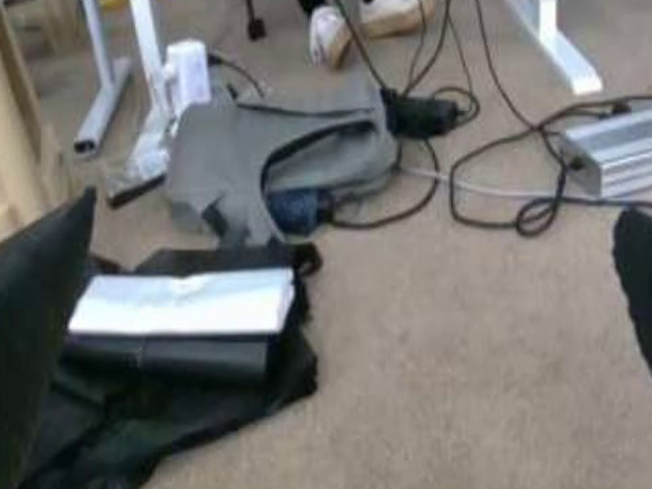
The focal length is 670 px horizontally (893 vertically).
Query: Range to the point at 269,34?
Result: 2038 mm
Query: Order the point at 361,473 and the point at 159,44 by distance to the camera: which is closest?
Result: the point at 361,473
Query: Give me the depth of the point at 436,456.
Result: 760 mm
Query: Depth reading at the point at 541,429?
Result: 767 mm
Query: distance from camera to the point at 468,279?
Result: 992 mm
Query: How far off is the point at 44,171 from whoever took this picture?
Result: 1126 mm
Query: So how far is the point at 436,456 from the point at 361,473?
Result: 86 mm
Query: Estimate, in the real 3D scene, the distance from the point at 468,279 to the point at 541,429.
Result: 256 mm
